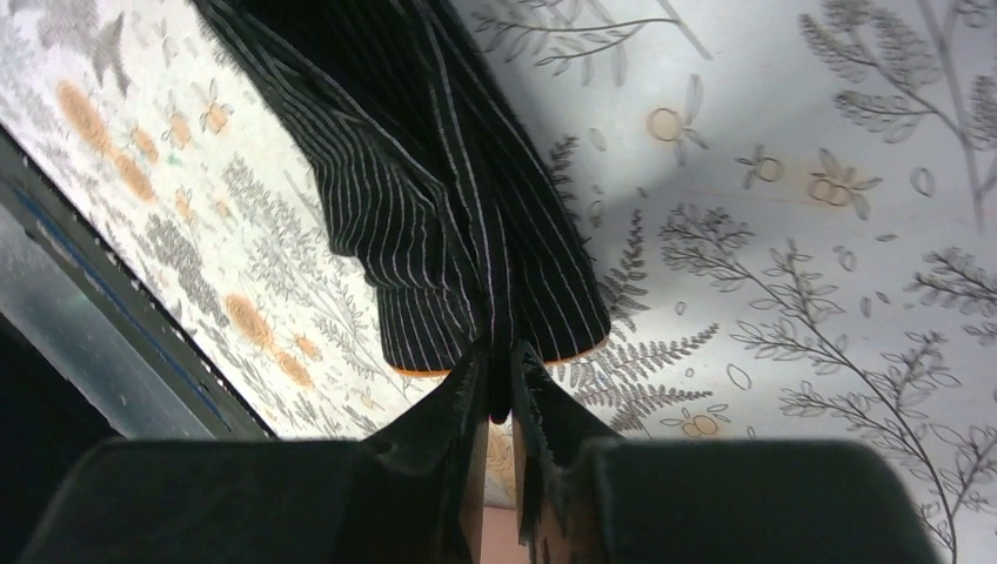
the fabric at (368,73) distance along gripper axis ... 82 millimeters
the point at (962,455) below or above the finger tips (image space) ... Below
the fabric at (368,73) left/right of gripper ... Left
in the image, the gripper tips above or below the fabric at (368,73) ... Below
